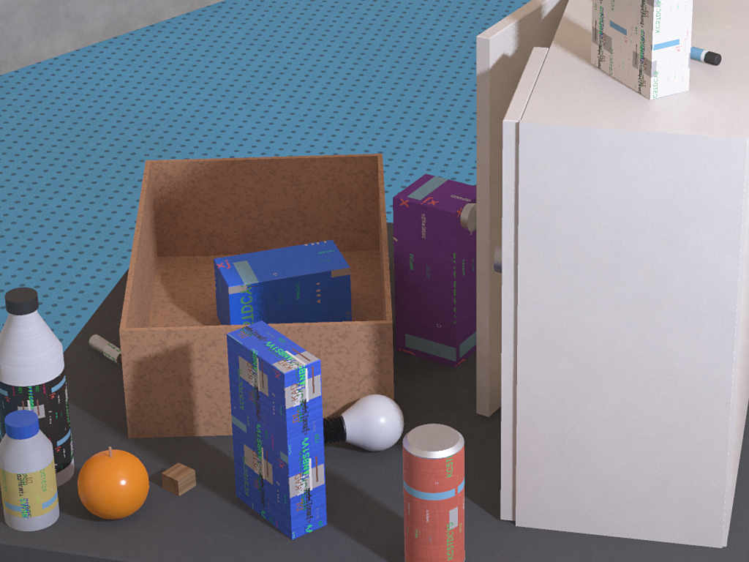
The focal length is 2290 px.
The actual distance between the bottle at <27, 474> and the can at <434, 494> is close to 1.2 ft.
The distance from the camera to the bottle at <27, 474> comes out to 6.8 ft.
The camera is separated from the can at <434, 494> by 6.5 ft.
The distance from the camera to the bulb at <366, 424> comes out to 7.1 ft.
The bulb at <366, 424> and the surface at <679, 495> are 1.0 ft apart.
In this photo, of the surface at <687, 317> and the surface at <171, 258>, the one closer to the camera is the surface at <687, 317>.
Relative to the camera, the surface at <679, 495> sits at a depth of 6.7 ft.
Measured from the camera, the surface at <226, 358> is 7.2 ft away.
